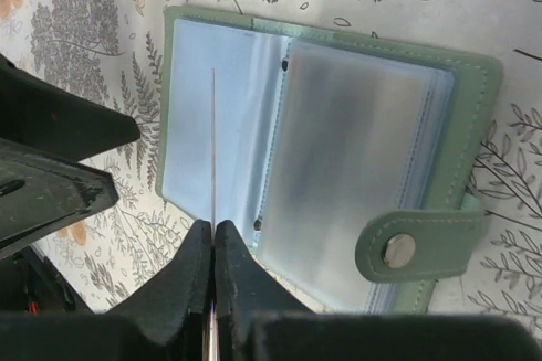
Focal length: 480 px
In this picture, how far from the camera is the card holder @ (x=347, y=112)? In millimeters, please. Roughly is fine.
166
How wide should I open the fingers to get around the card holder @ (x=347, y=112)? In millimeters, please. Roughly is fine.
100
